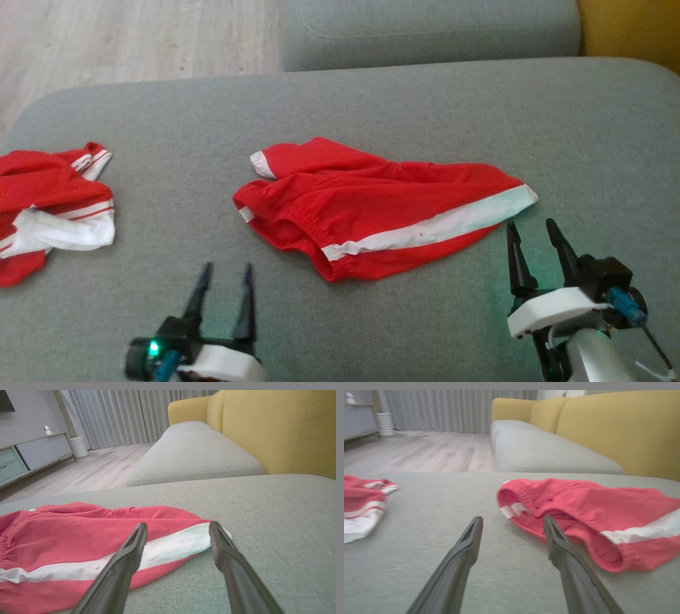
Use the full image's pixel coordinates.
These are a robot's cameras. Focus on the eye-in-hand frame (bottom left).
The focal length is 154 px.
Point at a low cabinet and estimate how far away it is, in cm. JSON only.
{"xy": [23, 455], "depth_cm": 178.5}
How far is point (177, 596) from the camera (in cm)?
15.6
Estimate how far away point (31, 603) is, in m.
0.159
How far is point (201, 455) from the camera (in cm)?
64.2
